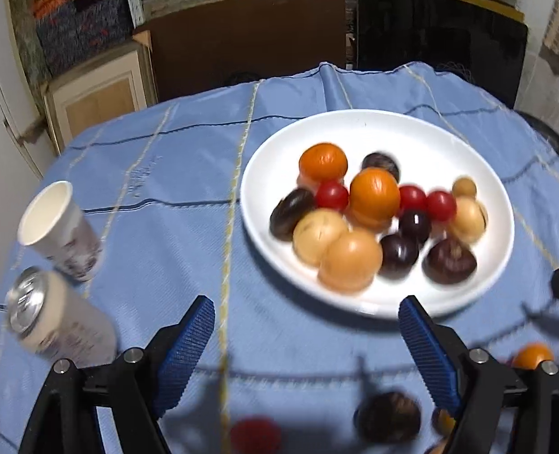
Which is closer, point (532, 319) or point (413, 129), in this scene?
point (532, 319)

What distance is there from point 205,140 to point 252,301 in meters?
0.249

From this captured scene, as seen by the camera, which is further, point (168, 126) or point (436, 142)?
point (168, 126)

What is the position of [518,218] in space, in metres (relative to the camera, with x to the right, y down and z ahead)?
(0.266, -0.010, 0.223)

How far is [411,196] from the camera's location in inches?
8.42

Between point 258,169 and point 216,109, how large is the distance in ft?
0.737

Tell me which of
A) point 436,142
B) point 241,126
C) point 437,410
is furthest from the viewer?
point 241,126

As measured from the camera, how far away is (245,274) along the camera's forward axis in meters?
0.223

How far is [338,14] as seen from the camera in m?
0.881

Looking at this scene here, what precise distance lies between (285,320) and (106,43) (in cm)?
143.1

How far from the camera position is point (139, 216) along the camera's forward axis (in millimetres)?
280

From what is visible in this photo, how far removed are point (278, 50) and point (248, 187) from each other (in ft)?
3.391

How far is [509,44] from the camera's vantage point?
32.41 inches

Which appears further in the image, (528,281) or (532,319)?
(528,281)

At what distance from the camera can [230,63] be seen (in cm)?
101.6

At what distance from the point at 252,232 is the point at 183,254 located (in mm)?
81

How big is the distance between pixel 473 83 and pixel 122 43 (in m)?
1.641

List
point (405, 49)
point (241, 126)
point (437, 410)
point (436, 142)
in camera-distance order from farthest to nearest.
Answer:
point (405, 49) → point (241, 126) → point (436, 142) → point (437, 410)

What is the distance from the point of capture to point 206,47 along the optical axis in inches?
37.49

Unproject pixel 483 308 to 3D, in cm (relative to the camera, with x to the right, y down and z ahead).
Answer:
(16.7, 6.9, 17.5)

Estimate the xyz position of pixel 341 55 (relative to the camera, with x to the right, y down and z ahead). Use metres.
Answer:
(0.257, -0.753, 1.022)

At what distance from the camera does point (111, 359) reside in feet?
0.583

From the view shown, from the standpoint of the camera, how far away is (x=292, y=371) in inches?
6.72
